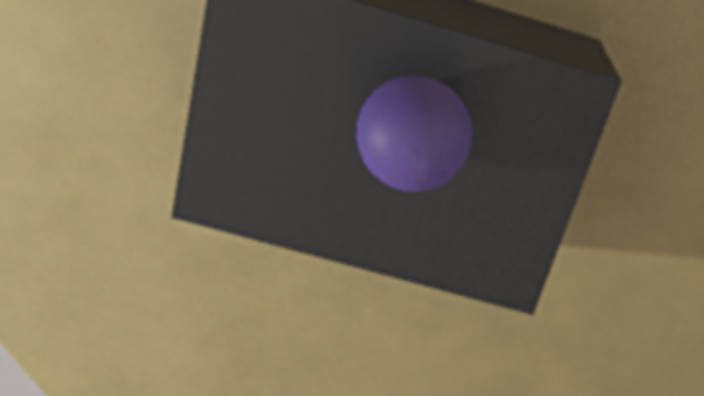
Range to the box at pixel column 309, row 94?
around 45.2 cm

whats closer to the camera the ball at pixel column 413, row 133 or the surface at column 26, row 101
the ball at pixel column 413, row 133

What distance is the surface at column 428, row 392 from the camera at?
around 62.6 cm

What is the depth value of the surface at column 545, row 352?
around 60.1 cm

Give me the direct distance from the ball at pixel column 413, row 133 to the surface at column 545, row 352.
around 26.9 cm

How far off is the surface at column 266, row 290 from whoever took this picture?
around 61.2 cm

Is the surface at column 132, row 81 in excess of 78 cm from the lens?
no

